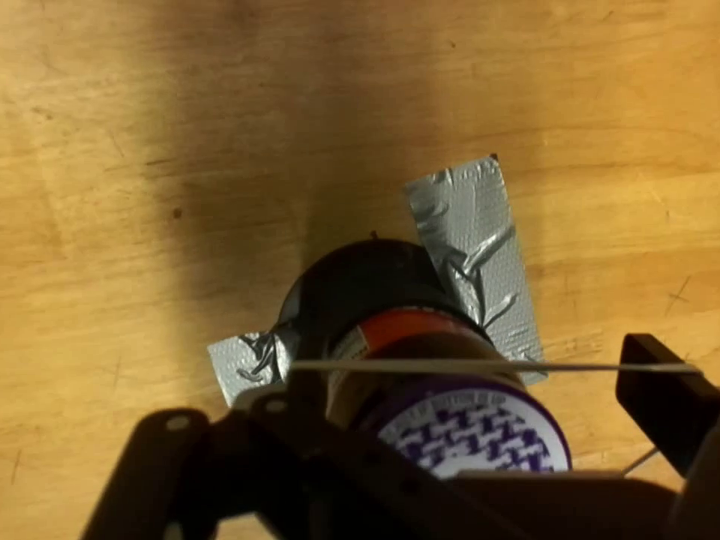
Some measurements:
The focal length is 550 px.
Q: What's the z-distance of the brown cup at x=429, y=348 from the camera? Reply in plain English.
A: 178mm, roughly.
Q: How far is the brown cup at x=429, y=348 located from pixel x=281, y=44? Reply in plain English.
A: Close to 146mm.
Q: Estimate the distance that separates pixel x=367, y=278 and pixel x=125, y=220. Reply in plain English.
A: approx 111mm
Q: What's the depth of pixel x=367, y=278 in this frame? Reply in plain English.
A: About 236mm.
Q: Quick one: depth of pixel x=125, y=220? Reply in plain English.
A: It's 247mm away.
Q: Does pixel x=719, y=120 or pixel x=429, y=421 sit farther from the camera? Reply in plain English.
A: It's pixel x=719, y=120.
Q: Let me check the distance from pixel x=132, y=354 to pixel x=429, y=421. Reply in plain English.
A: About 167mm.
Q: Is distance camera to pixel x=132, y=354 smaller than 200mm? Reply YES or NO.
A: NO
